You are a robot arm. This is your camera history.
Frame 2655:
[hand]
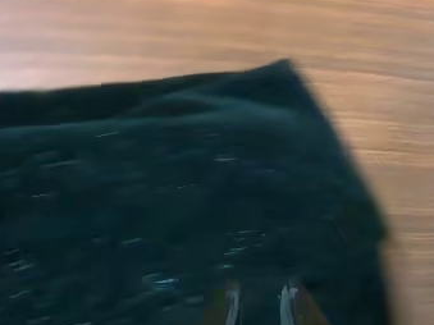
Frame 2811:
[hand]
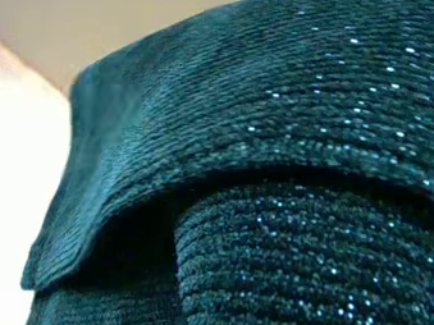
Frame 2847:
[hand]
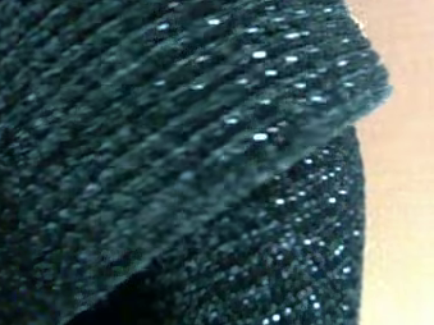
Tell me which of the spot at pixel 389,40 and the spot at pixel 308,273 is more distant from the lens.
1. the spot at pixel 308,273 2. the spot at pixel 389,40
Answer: 2
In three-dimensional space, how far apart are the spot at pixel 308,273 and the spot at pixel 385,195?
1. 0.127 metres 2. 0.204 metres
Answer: 2
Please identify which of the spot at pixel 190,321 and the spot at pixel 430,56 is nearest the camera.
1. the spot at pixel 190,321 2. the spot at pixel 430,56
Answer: 1
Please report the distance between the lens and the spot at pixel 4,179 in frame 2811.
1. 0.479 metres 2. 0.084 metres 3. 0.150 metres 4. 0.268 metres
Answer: 1
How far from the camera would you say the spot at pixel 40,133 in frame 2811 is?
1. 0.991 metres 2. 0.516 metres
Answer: 2
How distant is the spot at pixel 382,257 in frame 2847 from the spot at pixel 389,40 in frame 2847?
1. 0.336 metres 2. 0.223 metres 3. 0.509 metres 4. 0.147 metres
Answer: 4
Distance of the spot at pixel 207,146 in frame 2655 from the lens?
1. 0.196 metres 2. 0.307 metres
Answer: 2
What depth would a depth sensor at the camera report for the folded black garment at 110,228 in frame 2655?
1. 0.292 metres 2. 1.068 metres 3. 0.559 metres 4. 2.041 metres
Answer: 1
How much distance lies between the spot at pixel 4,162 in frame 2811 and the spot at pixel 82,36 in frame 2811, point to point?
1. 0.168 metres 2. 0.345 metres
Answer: 1
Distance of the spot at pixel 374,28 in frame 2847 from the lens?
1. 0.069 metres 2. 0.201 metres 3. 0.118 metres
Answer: 2
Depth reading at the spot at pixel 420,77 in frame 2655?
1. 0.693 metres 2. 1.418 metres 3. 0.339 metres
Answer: 3
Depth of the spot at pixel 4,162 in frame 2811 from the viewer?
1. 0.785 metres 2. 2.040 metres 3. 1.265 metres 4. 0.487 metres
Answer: 4
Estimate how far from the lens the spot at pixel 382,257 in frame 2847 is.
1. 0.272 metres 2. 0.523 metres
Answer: 1
